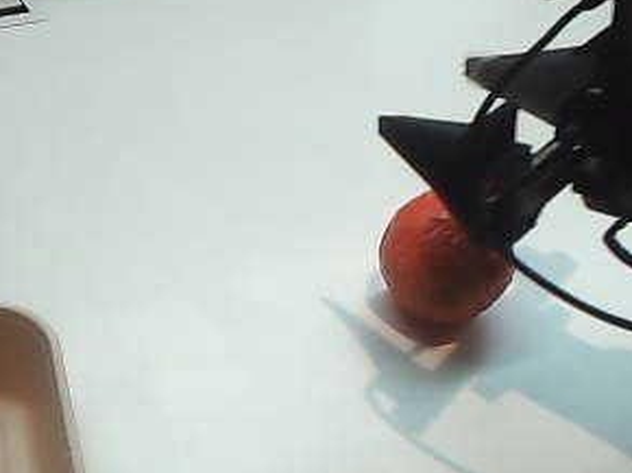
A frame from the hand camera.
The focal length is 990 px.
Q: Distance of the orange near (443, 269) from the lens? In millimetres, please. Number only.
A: 528
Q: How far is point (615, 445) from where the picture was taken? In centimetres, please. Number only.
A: 51.2
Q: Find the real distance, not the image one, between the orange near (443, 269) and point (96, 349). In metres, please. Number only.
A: 0.192
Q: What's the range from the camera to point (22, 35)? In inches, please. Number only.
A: 30.5
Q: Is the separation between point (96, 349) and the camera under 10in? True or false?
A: False.
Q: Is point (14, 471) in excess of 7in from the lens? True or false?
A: True.
